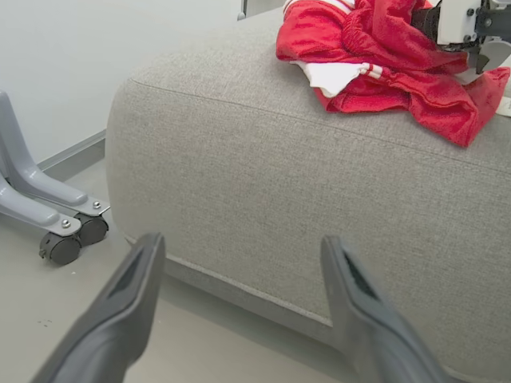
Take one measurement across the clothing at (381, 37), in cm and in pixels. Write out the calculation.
True size ≈ 22.6 cm
Edges: (284, 12), (509, 71)
Size in the image = sqrt((509 - 284)^2 + (71 - 12)^2) = 233 px
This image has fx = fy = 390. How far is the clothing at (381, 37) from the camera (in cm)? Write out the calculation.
Distance from the camera = focal length * true size / size in the image = 390 * 22.6 / 233 = 37.8 cm
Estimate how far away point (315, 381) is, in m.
0.518
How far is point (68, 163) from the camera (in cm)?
85.5
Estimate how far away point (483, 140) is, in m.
0.329
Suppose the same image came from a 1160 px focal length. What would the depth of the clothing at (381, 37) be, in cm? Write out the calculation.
Distance from the camera = focal length * true size / size in the image = 1160 * 22.6 / 233 = 112.5 cm
